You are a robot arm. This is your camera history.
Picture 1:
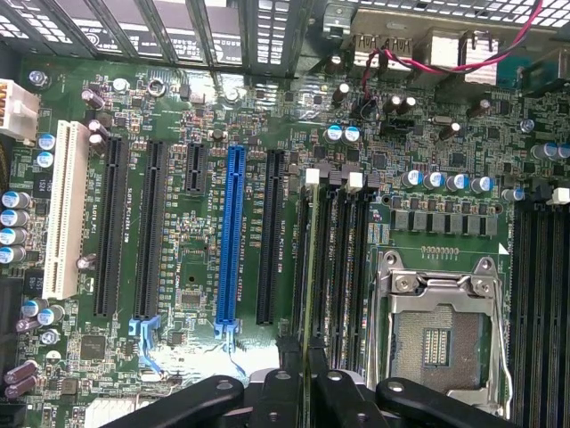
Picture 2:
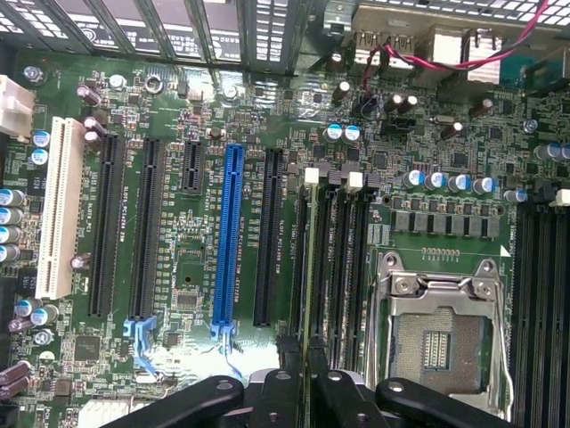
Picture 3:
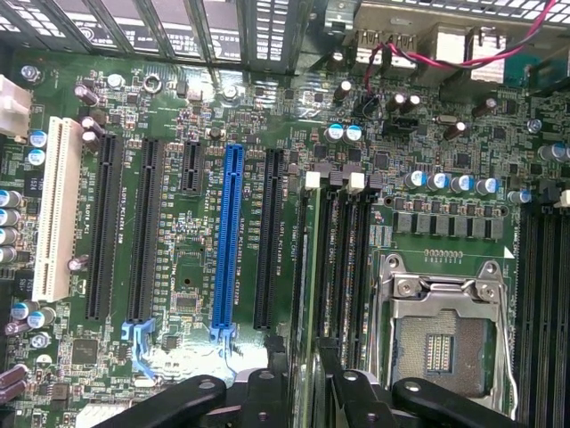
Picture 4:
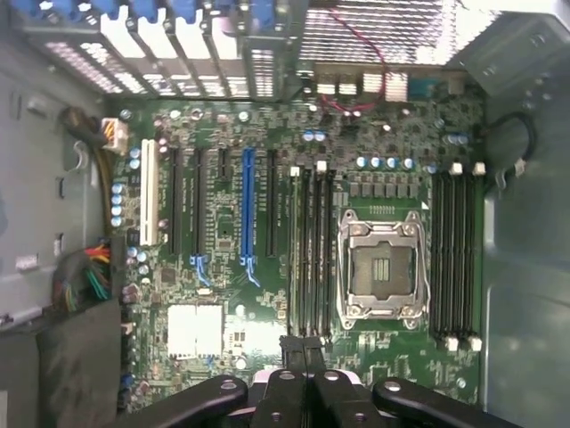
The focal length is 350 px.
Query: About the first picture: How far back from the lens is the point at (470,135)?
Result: The scene depth at the point at (470,135) is 20.1 cm.
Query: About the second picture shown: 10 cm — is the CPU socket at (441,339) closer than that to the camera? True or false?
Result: False.
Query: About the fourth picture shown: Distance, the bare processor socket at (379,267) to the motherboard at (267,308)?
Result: Between the bare processor socket at (379,267) and the motherboard at (267,308), the distance is 10.3 cm.
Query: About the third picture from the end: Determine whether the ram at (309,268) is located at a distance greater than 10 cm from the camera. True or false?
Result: True.
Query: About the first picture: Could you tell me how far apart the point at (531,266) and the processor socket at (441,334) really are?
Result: The point at (531,266) and the processor socket at (441,334) sit about 6.7 cm from each other.
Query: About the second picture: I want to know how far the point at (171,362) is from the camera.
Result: The point at (171,362) lies at roughly 18.0 cm from the camera.
